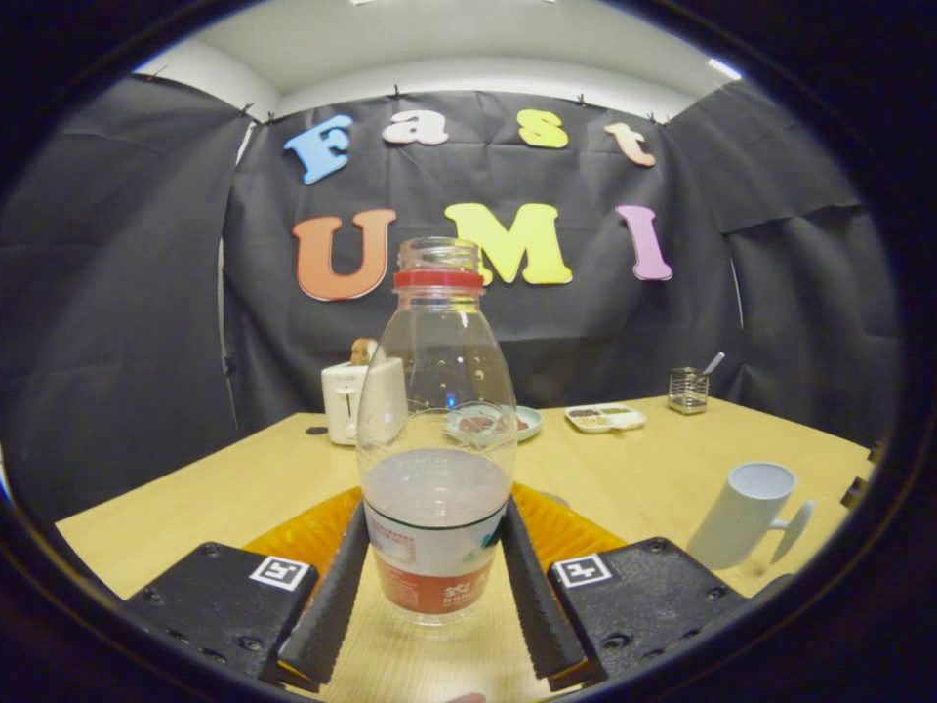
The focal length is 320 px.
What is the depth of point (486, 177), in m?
0.838
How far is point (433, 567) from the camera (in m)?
0.101
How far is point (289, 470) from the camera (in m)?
0.467
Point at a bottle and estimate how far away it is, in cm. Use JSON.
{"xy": [438, 423], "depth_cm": 9.9}
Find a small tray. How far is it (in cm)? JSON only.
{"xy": [607, 416], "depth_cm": 60.4}
